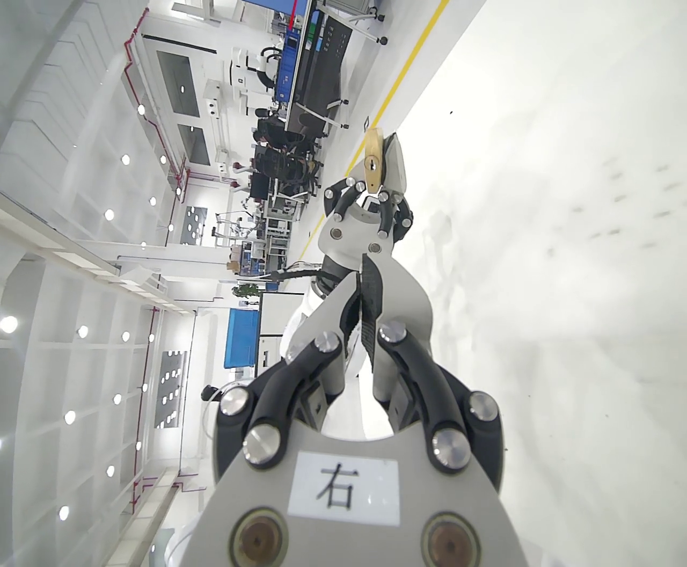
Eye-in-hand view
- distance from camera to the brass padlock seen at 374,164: 0.207 meters.
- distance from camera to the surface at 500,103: 0.276 meters.
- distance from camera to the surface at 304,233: 5.231 meters.
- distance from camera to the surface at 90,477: 3.713 meters.
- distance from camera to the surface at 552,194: 0.225 meters.
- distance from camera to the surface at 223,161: 6.284 meters.
